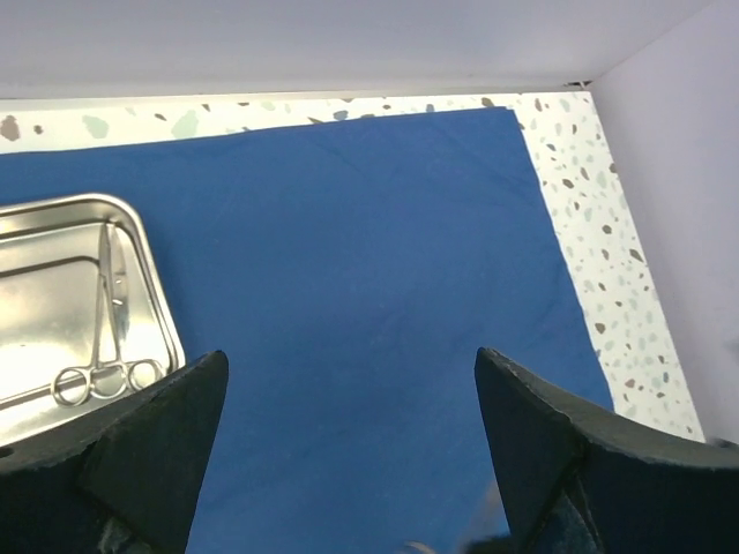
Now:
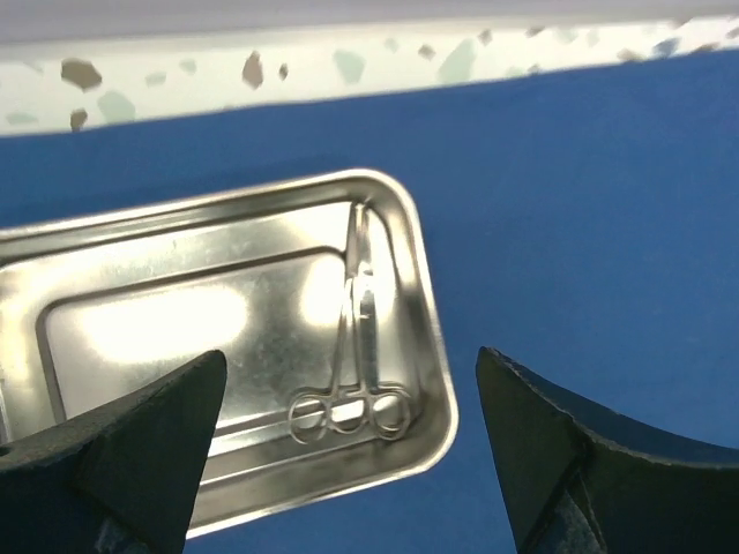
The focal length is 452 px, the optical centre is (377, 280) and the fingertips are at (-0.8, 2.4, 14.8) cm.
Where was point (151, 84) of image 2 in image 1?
out of view
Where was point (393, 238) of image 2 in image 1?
[137, 246]
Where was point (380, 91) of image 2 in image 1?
[123, 144]
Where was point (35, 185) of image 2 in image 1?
out of view
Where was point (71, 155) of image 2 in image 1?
out of view
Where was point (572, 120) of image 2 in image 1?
[275, 162]
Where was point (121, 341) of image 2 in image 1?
out of view
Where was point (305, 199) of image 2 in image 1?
[57, 220]
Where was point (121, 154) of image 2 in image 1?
out of view
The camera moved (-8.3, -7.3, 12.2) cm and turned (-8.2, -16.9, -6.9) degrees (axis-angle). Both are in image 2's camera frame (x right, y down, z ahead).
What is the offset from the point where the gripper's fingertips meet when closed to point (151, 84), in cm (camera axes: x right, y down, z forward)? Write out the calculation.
Match in image 1: out of view, so can't triangulate
Depth by eye ≈ 25.7 cm
Right of the camera ≈ -13.0 cm
Down from the camera ≈ -11.3 cm
From the fingertips = (right, down, depth) - fingertips = (-13.0, -11.3, 25.7) - (-0.8, 2.4, 14.8) = (-12.2, -13.7, 10.9) cm
Would closing now pinch that exact spot? no
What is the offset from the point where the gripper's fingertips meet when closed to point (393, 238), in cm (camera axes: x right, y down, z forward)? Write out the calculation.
Match in image 1: (137, 246)
Lens distortion: small
Without the rotation = (137, 246) rotated by (8.2, 16.9, 6.9) degrees = (294, 167)
Disparity in x = 294 - 393 = -99 px
Pixels from centre = 294 - 377 = -83 px
Depth = (focal length · move right - pixels from centre · move ahead) / disparity = (452 · (-8.3) - (-83) · 12.2) / (-99) = (-3751.6 - (-1012.6)) / (-99) = -2739 / (-99) = 27.7 cm
Right of the camera = (x - centre x) · depth / focal length = (393 - 377) · 27.7 / 452 = 1.0 cm
Down from the camera = (y - centre y) · depth / focal length = (238 - 280) · 27.7 / 452 = -2.6 cm
From the fingertips = (right, down, depth) - fingertips = (1.0, -2.6, 27.7) - (-0.8, 2.4, 14.8) = (1.8, -5.0, 12.9) cm
Would closing now pinch that exact spot? no
